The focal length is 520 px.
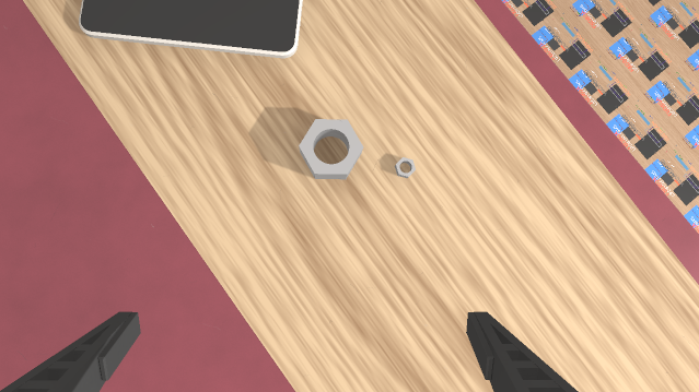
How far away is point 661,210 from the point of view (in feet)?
1.25

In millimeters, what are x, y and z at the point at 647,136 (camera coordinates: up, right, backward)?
(153, 771, -1336)

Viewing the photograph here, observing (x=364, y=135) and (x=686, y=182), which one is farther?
(x=686, y=182)

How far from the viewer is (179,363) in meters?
0.35

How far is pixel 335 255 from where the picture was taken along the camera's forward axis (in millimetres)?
363

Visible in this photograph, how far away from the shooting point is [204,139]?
1.213 ft

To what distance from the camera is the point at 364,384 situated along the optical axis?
1.155ft

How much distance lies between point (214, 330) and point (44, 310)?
0.12 metres

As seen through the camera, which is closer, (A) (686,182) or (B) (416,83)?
(B) (416,83)

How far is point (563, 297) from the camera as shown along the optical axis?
368mm

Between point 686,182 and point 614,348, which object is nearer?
point 614,348

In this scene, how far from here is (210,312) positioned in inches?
13.91

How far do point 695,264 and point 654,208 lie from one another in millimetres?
50

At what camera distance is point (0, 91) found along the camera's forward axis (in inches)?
14.44

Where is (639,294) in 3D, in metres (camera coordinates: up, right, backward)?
(-0.071, 0.209, -0.371)

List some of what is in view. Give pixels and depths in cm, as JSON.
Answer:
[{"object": "nut", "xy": [335, 131], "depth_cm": 36.0}]

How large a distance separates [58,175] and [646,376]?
1.432ft

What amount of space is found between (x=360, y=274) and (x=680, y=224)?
23.9 centimetres
